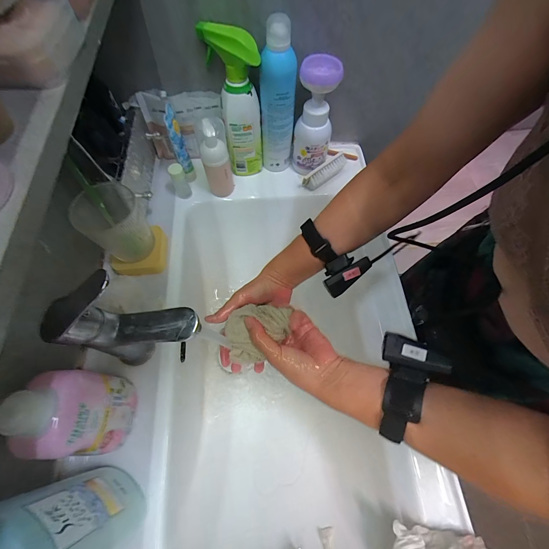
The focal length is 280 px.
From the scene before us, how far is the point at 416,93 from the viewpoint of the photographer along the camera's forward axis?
51.9 cm

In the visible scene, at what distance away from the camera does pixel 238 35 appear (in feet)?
1.25

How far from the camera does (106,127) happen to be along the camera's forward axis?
1.411ft

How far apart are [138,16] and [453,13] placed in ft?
1.49

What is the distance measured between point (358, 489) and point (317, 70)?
63.6cm

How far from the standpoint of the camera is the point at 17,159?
180mm

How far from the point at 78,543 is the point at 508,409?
1.263 feet

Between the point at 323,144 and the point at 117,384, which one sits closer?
the point at 117,384

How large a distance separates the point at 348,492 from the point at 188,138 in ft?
2.17

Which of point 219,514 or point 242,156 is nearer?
point 219,514

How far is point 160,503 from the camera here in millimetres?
395

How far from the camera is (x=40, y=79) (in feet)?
0.68

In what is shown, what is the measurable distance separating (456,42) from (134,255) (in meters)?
0.62

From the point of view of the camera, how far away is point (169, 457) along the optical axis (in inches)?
17.53

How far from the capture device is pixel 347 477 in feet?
1.42

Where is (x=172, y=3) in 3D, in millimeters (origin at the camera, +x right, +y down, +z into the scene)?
(-164, -437, 456)

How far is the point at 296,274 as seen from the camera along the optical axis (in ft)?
1.39

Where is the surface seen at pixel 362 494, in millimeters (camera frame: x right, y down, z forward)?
(127, 315, 407)

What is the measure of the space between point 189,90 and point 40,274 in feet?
1.25

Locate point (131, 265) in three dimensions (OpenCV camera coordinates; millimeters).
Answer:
(-240, -15, 476)

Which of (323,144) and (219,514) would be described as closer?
(219,514)

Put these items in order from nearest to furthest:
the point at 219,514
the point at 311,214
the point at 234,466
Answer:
the point at 219,514, the point at 234,466, the point at 311,214

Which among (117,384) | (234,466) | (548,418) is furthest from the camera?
(234,466)
